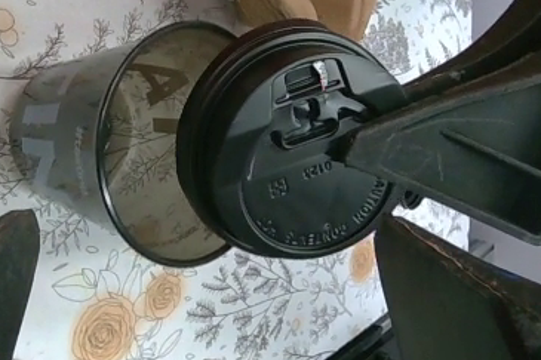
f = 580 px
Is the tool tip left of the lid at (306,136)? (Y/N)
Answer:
Y
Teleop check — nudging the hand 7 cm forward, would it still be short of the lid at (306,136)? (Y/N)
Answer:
N
